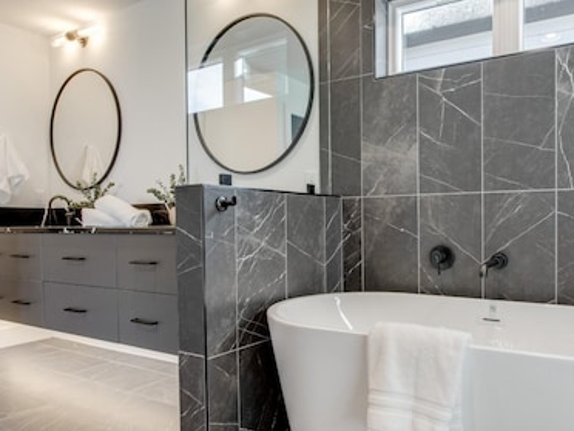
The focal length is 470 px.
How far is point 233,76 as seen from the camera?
9.22ft

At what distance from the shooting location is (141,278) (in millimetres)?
2548

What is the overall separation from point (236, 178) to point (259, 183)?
0.47 feet

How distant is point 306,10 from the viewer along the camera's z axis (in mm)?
2687

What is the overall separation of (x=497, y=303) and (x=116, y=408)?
1.90m

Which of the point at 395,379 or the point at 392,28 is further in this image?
the point at 392,28

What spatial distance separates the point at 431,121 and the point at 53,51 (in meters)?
3.15

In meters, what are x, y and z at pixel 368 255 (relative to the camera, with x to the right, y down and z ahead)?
(0.43, 0.21, 2.39)

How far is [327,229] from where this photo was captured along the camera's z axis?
239 centimetres

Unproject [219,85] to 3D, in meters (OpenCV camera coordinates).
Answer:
(-0.37, -0.75, 2.82)

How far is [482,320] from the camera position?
6.28 ft

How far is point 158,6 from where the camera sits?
10.8 ft

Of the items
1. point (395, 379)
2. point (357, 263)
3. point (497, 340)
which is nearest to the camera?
point (395, 379)

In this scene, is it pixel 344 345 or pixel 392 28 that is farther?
pixel 392 28

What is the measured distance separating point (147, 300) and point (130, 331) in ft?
0.73

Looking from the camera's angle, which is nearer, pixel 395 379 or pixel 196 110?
pixel 395 379

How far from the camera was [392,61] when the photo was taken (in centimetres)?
246

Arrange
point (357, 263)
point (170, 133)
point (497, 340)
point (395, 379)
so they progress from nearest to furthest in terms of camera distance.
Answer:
point (395, 379) → point (497, 340) → point (357, 263) → point (170, 133)

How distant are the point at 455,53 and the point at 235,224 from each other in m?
1.40

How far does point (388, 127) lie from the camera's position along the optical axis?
2328 mm

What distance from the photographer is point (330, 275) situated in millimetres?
2399

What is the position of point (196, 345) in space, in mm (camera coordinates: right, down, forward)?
(-335, 497, 1826)

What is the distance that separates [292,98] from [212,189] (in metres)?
1.07
